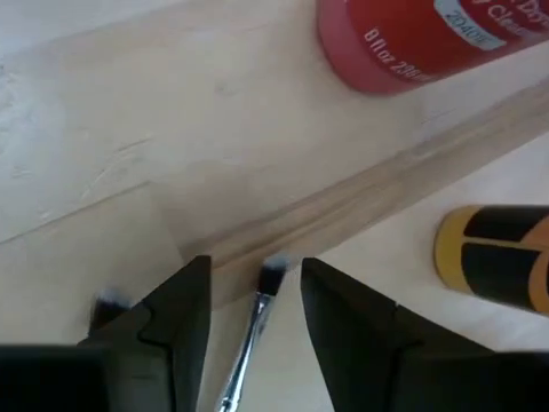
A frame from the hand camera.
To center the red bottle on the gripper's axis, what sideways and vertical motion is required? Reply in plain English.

The sideways and vertical offset from the gripper's axis to the red bottle is 1.4 inches right and 2.4 inches up.

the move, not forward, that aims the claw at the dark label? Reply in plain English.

Lining the jaws up with the dark label requires a translation of 2.9 inches right and 0.1 inches up.

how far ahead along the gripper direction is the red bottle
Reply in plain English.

Measured along the approach axis, the fingertips are short of the red bottle by 0.2 inches.

